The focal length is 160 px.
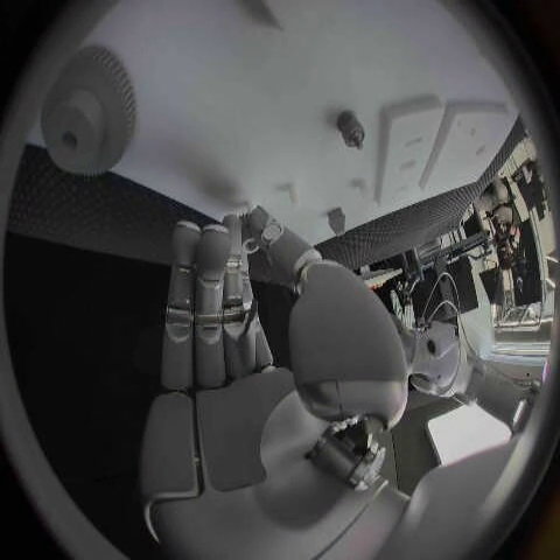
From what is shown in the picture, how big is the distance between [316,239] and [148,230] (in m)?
0.233

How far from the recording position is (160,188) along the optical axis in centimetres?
9.2

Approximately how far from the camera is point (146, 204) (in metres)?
0.100

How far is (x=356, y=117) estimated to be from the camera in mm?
73

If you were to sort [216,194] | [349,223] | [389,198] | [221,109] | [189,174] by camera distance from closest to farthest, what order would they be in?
[221,109]
[189,174]
[216,194]
[389,198]
[349,223]

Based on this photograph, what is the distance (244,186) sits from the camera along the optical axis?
0.117 meters

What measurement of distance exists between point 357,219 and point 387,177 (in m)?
0.090

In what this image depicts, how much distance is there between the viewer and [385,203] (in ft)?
0.568

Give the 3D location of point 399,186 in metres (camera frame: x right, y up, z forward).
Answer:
(0.138, 0.083, 0.130)

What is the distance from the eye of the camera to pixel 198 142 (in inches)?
2.93

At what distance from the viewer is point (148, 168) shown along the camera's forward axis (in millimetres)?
74

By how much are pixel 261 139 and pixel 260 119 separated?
0.48 inches

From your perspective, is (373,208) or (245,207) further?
(373,208)

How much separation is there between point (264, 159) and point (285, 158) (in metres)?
0.015

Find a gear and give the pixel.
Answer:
[78, 111]

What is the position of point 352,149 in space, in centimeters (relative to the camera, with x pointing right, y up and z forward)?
(6.0, 8.1, 9.7)

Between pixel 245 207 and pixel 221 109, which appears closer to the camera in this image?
pixel 221 109

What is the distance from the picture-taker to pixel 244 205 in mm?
140
